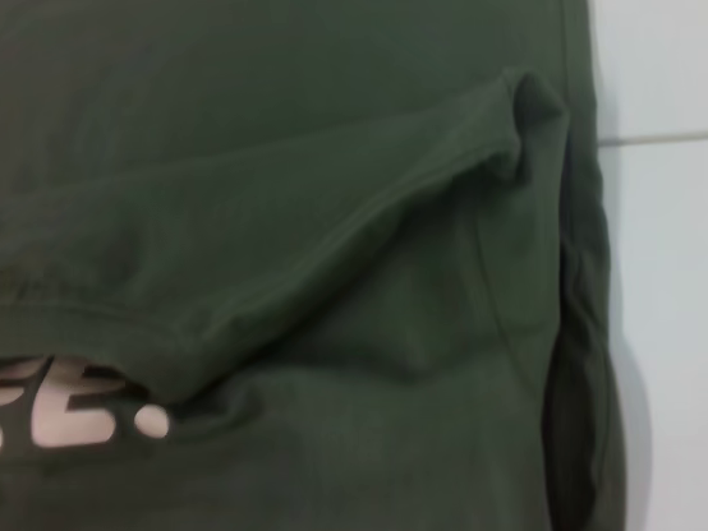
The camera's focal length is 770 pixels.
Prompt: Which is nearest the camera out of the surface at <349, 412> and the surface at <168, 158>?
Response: the surface at <349, 412>

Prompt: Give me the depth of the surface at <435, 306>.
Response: 11.8 inches

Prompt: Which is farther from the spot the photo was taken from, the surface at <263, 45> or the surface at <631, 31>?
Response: the surface at <263, 45>

